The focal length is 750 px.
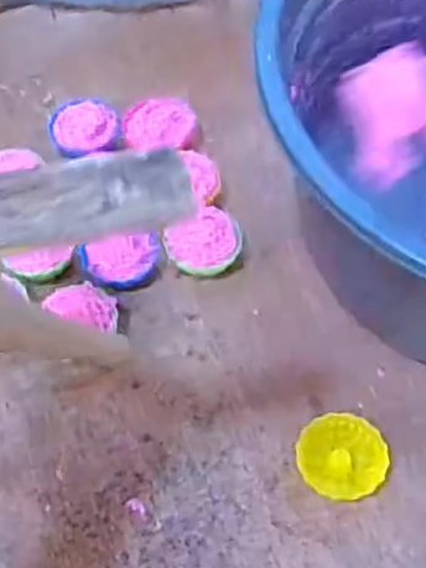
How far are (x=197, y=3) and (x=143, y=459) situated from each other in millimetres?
492

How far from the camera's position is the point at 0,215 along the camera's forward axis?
229mm

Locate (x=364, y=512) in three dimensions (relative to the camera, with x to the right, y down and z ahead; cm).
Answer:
(10.4, 15.7, 51.0)

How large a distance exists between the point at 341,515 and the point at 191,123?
35.6cm

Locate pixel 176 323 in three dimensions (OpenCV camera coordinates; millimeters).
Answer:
(-29, 32, 596)

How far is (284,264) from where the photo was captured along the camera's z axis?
629 millimetres

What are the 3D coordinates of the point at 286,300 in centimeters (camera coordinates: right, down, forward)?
(5.9, 1.3, 60.9)

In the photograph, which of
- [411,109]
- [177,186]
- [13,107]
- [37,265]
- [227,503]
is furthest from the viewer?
[13,107]

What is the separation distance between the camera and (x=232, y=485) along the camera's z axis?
522 millimetres

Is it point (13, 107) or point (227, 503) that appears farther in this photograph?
point (13, 107)

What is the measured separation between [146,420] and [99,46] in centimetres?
38.9

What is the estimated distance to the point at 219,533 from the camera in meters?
0.503

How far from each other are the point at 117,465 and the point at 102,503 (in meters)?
0.029

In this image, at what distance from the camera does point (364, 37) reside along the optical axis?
0.655 meters

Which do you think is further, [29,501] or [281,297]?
[281,297]

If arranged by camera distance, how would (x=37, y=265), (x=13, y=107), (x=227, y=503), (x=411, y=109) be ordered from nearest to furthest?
(x=411, y=109) → (x=227, y=503) → (x=37, y=265) → (x=13, y=107)

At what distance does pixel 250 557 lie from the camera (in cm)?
49.5

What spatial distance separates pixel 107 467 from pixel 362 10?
41.5cm

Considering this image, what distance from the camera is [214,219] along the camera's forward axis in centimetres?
61.1

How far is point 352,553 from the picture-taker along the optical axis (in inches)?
19.49

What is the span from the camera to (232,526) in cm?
50.6

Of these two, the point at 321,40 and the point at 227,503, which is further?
the point at 321,40

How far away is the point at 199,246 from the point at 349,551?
0.254 m
